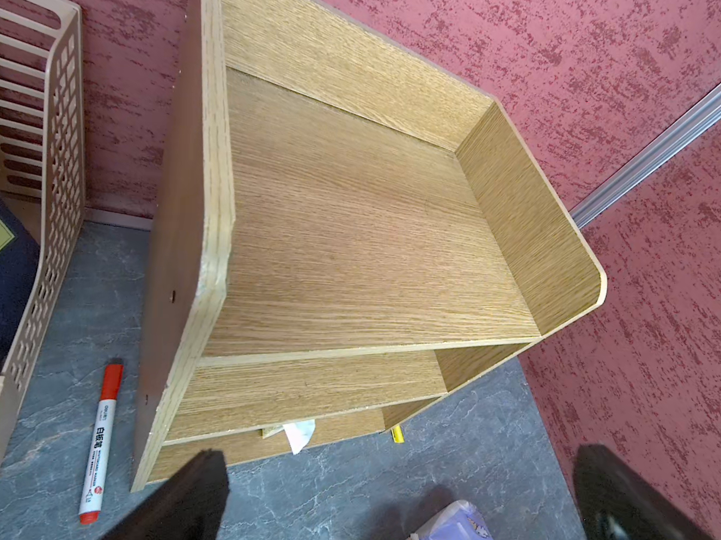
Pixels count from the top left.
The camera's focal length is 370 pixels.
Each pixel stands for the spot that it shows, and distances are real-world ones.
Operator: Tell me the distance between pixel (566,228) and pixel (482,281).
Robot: The distance is about 93mm.
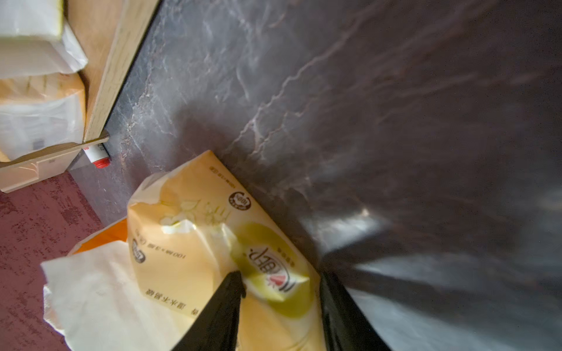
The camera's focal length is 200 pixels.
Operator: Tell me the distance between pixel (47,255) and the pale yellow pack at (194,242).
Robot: The distance is about 644mm.
